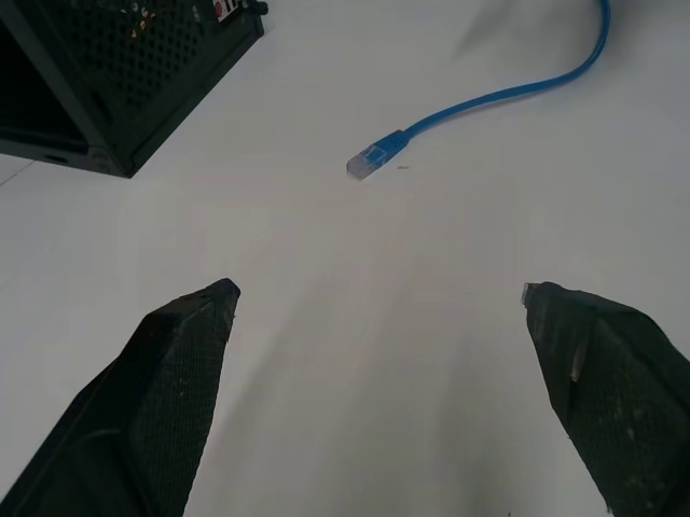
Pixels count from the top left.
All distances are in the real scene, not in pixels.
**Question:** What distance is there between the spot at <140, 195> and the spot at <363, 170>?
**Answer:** Looks like 131 mm.

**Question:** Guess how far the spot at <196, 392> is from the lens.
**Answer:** Around 78 mm.

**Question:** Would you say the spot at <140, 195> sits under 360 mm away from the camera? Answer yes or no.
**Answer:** Yes

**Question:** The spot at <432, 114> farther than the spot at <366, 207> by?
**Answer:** The spot at <432, 114> is 36 mm farther back.

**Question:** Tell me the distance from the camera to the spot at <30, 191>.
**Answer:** I'd say 263 mm.

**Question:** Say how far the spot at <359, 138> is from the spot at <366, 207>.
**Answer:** About 57 mm apart.

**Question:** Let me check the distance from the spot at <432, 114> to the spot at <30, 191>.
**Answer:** Roughly 252 mm in a straight line.

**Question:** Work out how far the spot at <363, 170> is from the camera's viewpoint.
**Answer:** Approximately 234 mm.

